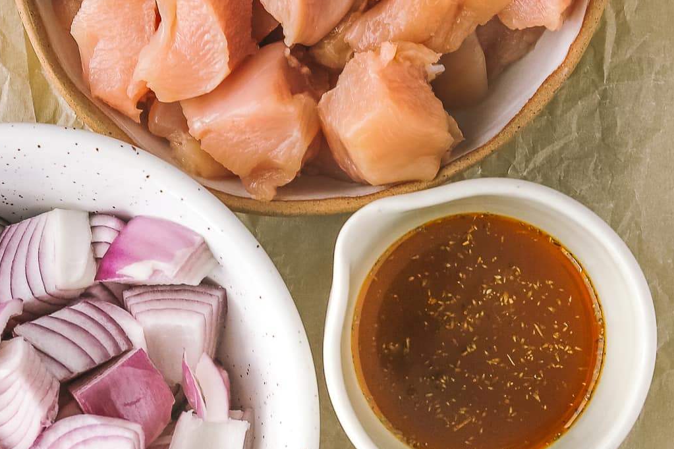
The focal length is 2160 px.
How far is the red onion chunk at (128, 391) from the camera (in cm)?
57.9
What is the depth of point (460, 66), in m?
0.599
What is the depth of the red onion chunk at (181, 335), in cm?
58.1
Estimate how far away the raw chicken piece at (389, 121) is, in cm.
58.1
